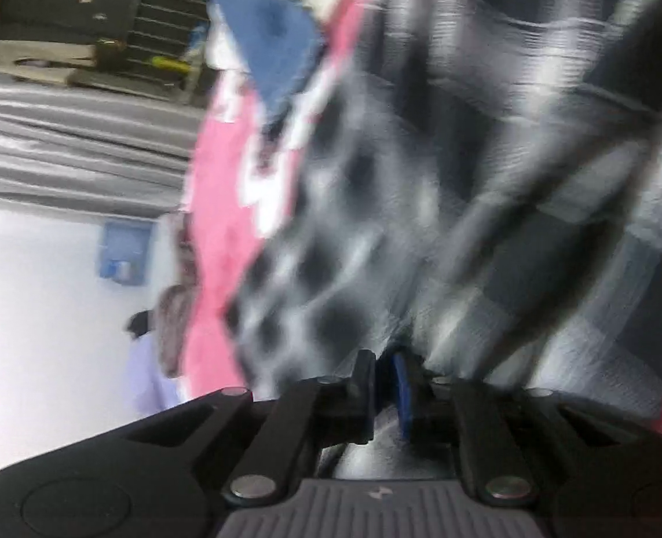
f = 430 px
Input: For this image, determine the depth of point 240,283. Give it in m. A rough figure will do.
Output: about 0.34 metres
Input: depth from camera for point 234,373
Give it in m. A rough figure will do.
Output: about 0.42 metres
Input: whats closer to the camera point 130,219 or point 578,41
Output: point 578,41
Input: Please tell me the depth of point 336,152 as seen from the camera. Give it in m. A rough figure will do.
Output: about 0.22 metres
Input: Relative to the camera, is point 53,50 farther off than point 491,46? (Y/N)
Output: Y
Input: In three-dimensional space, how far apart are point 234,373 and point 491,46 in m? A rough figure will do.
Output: about 0.38 metres
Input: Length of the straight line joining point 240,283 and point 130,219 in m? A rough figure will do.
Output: about 1.74 metres
